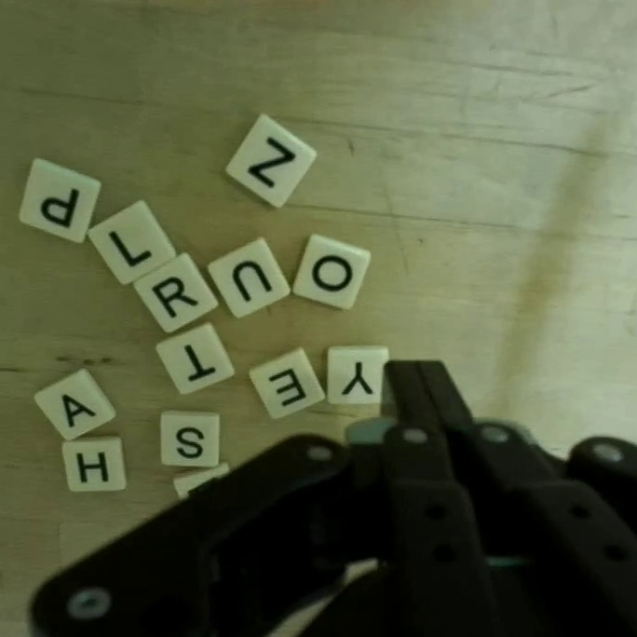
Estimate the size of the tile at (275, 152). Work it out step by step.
Actual span ≈ 1.9 cm
Edge pixels: (251, 190), (290, 132)
Span in pixels = √((290 − 251)² + (190 − 132)²) = 70 px
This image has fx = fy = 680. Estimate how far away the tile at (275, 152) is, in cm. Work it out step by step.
Distance from the camera = focal length × actual span / span in pixels = 680 × 1.9 / 70 = 18.5 cm
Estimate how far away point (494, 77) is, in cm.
18.4
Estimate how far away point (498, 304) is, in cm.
20.9
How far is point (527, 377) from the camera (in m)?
0.22
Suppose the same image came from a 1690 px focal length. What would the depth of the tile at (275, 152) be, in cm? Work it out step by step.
Distance from the camera = focal length × actual span / span in pixels = 1690 × 1.9 / 70 = 45.9 cm
